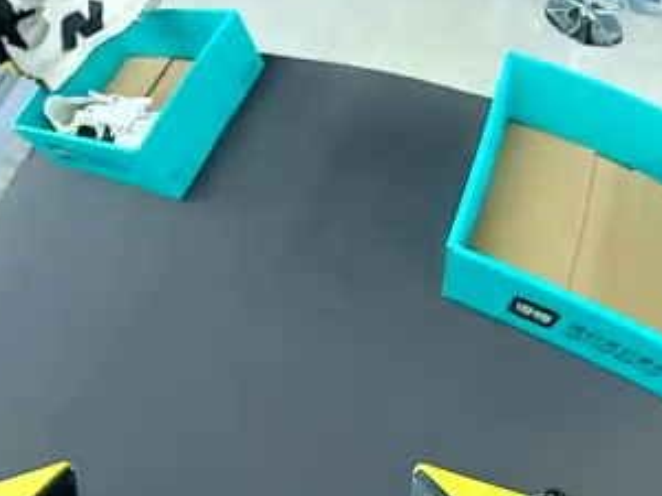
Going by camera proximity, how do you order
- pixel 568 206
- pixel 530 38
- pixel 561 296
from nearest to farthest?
1. pixel 561 296
2. pixel 568 206
3. pixel 530 38

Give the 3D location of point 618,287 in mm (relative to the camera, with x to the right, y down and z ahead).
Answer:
(379, 38, 521)

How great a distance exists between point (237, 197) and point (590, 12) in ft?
6.262

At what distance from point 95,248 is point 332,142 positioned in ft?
1.391

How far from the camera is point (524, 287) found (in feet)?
1.421

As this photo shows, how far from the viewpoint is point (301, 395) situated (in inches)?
21.57

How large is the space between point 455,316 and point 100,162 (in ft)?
1.944

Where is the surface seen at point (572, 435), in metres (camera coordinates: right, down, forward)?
(0.297, 0.207, 0.466)

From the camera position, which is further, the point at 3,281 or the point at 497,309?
the point at 3,281

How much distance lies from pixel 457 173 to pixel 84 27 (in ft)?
2.014

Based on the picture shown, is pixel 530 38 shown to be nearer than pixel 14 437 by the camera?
No

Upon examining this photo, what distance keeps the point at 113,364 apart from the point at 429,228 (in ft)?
1.605

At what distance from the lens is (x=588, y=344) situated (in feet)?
1.513

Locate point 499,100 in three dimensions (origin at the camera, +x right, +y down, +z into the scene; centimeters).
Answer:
(20.5, -17.8, 51.2)

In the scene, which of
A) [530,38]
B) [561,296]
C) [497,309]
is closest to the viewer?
[561,296]

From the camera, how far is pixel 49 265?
717mm

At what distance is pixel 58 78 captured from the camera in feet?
2.112

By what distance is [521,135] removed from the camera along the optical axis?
2.083ft

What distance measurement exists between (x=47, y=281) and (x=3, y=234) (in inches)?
8.31

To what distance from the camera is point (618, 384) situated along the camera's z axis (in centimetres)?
47.7

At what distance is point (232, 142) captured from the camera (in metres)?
0.732

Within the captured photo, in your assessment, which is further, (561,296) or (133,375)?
(133,375)

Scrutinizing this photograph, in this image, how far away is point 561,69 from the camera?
1.674 feet
